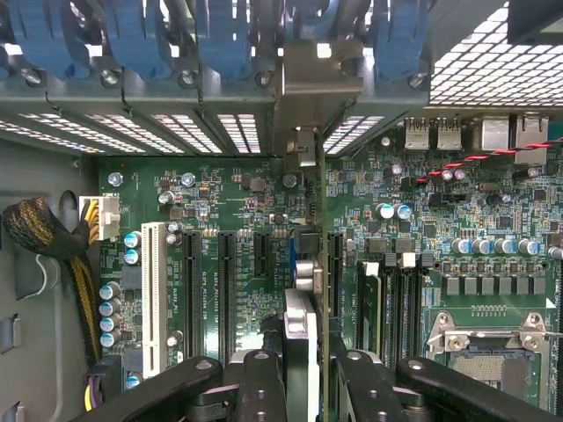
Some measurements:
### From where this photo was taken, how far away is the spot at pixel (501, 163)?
7.2 inches.

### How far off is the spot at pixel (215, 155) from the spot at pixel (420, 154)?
4.7 inches.

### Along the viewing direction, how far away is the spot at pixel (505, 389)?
8.2 inches.

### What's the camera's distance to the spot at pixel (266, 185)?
7.9 inches.

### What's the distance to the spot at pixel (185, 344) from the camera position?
7.9 inches.

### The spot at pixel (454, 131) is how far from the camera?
7.4 inches.

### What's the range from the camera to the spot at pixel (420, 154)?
8.0 inches.

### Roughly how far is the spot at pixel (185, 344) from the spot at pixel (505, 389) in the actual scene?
7.6 inches.

